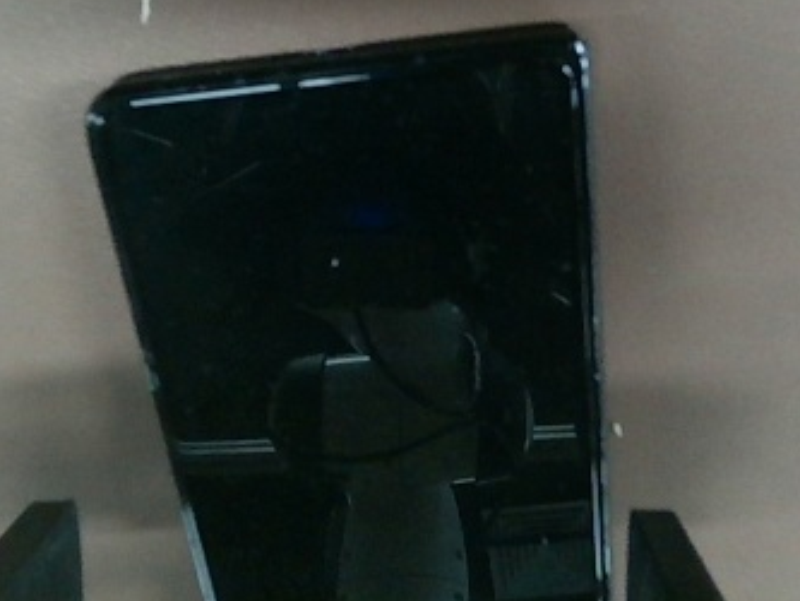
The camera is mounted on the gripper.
Straight-line range from the fingertips to the phone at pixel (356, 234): 2.4 inches.
